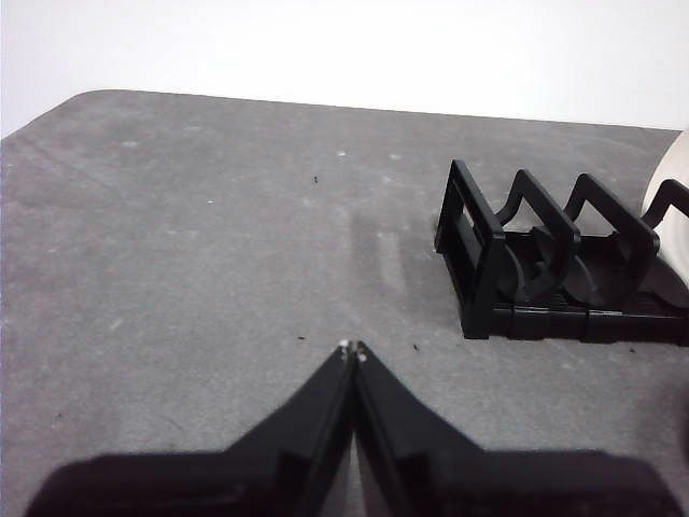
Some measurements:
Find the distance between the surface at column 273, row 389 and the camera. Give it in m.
Close to 0.270 meters.

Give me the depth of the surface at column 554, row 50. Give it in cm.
The depth is 73.3 centimeters.

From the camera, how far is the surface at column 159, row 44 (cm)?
Around 69.9 centimeters.

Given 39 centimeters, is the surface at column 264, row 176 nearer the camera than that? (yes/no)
No.

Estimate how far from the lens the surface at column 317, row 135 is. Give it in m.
It's about 0.632 meters away.

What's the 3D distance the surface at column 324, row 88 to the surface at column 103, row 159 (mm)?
Just about 360 millimeters.

